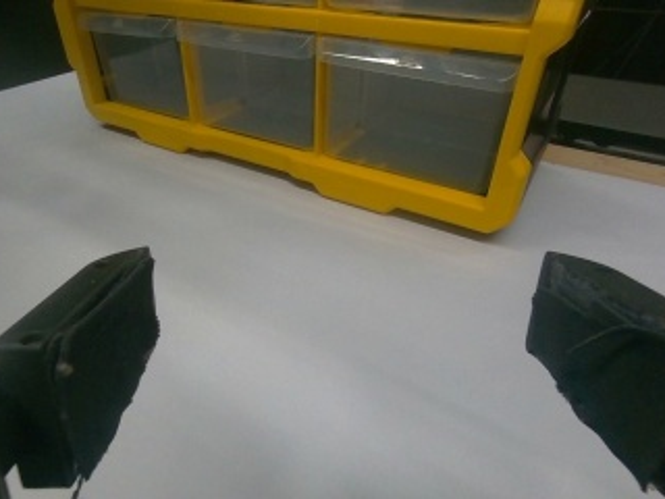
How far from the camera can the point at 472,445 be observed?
0.177 metres

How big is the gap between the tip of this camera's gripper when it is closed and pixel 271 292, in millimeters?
136

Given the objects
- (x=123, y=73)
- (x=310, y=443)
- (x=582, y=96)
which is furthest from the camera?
(x=582, y=96)

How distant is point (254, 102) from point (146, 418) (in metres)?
0.238

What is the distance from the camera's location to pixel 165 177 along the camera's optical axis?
1.136 ft

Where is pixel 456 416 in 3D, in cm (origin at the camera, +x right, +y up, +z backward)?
(5.0, -6.8, -18.7)

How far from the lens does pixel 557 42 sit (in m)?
0.217

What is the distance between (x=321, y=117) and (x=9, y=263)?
0.217m

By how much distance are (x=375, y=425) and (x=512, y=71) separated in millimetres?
183

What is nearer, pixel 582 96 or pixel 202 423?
pixel 202 423

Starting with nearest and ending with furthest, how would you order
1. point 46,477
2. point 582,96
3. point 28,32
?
point 46,477 → point 28,32 → point 582,96

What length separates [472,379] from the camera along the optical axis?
203 millimetres

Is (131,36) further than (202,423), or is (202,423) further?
(131,36)

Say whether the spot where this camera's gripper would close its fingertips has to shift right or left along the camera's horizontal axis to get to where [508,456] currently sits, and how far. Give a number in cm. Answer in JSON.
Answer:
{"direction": "right", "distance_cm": 6.6}

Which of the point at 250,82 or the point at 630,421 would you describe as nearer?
the point at 630,421

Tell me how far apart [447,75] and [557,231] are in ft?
0.418

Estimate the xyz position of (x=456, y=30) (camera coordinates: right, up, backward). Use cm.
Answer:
(6.3, 11.3, -23.8)

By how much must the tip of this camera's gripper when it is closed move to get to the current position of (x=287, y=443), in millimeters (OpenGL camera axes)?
(-17, -69, -61)

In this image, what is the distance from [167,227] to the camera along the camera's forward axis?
11.46 inches

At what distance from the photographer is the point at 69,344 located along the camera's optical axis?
2.40 inches

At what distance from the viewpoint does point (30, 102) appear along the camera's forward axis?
1.578ft

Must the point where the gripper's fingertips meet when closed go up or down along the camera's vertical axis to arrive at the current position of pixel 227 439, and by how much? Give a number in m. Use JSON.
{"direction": "down", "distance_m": 0.068}

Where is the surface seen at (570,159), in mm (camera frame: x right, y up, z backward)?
(201, 77, -399)

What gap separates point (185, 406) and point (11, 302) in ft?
0.409

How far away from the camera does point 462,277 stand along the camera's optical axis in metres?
0.260

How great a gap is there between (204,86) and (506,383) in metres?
0.297

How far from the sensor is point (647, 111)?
4.745 ft
